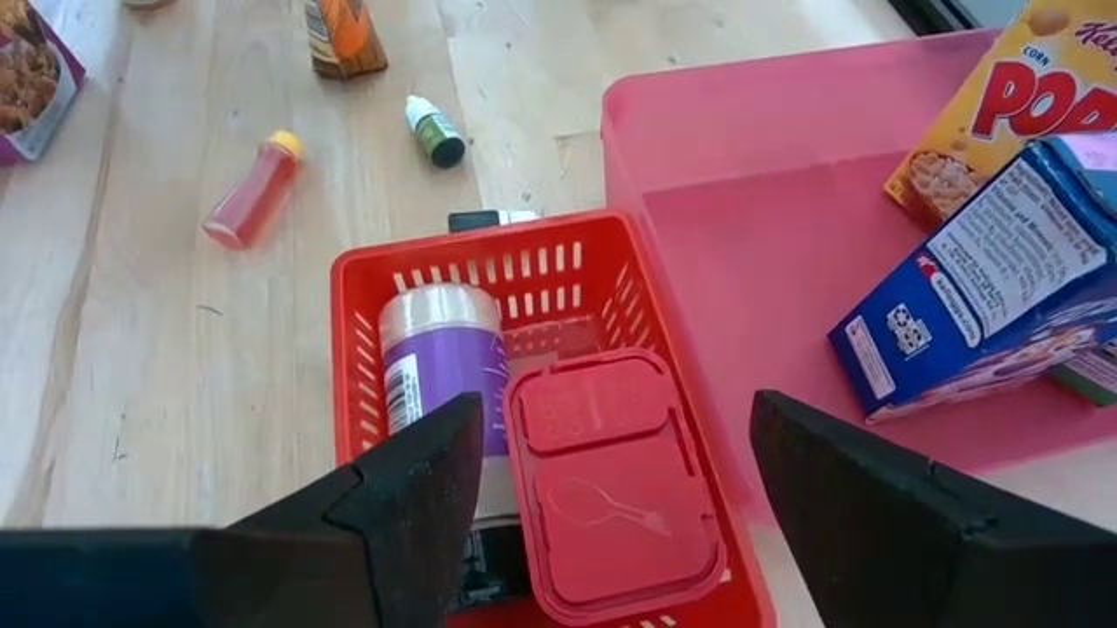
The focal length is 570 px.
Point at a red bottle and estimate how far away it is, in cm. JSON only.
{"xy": [234, 224], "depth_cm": 26.4}
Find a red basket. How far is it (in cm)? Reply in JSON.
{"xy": [561, 267], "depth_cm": 22.7}
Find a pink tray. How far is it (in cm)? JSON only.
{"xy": [754, 147], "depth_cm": 29.0}
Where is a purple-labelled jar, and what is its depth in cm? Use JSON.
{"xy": [440, 320], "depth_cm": 20.3}
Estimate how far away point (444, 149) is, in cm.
29.2
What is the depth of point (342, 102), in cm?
32.4
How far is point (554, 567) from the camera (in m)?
0.131
